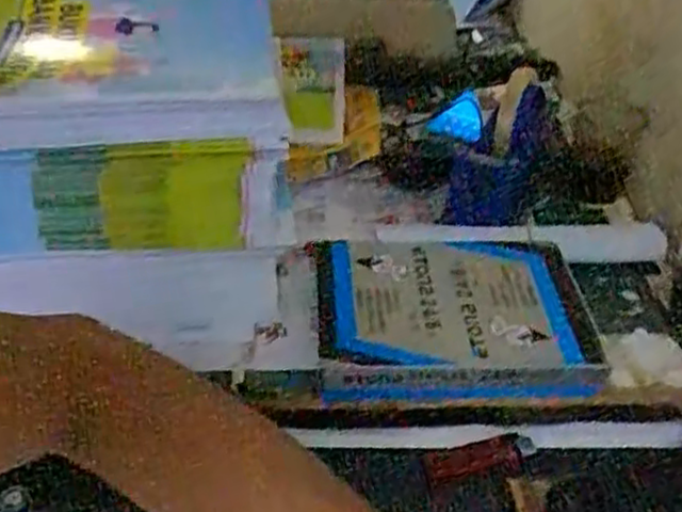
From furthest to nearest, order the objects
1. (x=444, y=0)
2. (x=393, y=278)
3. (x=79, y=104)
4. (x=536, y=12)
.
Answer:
(x=536, y=12)
(x=444, y=0)
(x=393, y=278)
(x=79, y=104)

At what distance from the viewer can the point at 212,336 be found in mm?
597

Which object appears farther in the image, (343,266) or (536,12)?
(536,12)

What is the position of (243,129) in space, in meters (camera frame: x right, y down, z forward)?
(-0.067, -0.086, 0.523)

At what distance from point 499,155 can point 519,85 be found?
72 mm

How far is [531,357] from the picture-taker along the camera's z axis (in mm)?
540

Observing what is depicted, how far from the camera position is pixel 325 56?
101.1 cm

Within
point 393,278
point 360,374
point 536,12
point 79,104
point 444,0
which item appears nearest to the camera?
point 79,104

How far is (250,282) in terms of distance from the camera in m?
0.579

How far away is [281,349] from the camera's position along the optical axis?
58.9 cm

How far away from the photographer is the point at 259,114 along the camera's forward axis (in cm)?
52.2

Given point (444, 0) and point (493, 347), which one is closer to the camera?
point (493, 347)

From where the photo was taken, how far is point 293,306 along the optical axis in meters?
0.609

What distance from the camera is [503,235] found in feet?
2.185

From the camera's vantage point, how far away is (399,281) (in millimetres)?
600

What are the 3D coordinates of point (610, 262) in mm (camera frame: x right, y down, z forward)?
(238, 6, 682)

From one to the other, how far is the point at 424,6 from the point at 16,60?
0.712m

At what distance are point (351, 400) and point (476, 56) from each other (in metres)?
0.769

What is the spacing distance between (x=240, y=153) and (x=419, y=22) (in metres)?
0.676

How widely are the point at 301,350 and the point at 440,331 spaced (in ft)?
0.354

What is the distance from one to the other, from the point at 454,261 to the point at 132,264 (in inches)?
9.96

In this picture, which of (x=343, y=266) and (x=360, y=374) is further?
(x=343, y=266)

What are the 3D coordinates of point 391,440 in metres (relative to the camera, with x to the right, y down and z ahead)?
(0.037, 0.134, 0.560)
